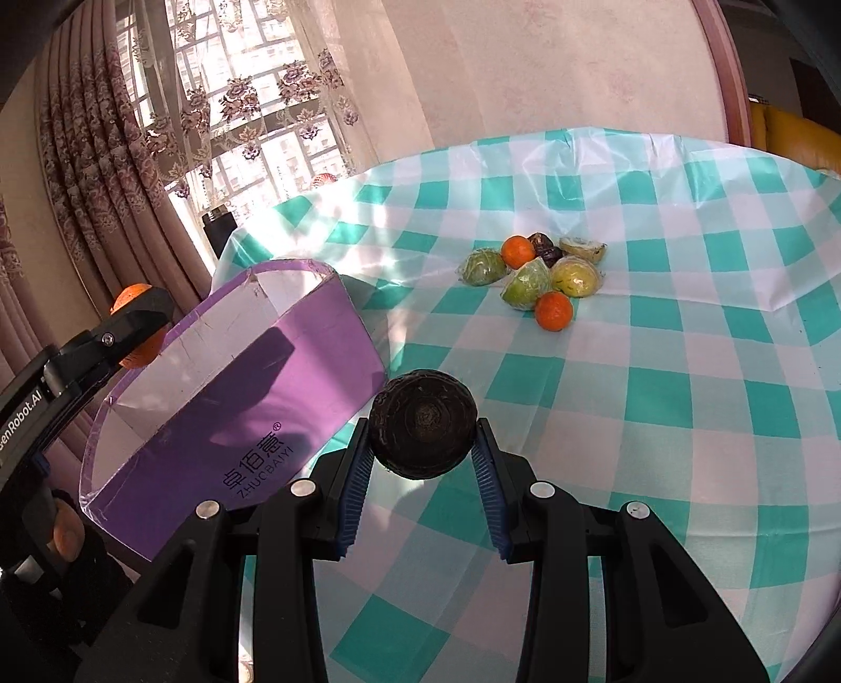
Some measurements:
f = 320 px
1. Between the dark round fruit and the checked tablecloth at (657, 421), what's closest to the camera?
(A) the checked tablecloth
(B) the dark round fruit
(B)
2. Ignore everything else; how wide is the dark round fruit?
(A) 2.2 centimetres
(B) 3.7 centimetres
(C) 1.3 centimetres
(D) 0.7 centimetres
(B)
